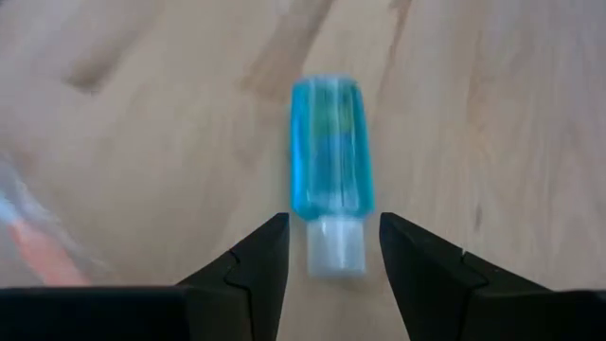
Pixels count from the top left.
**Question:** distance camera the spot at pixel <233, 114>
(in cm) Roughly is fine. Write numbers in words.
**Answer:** Sixteen centimetres

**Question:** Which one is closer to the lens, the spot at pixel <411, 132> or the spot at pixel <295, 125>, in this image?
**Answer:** The spot at pixel <295, 125>

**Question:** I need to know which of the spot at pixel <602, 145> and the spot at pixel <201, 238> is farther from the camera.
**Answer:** The spot at pixel <602, 145>

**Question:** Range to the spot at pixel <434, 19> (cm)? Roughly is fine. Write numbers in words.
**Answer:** Twenty centimetres

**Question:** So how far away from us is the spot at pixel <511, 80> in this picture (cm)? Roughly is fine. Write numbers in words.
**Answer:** Eighteen centimetres

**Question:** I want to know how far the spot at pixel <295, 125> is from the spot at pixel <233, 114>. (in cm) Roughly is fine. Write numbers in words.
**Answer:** Four centimetres

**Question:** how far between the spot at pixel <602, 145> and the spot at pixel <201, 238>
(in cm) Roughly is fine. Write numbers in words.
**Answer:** Twenty-one centimetres

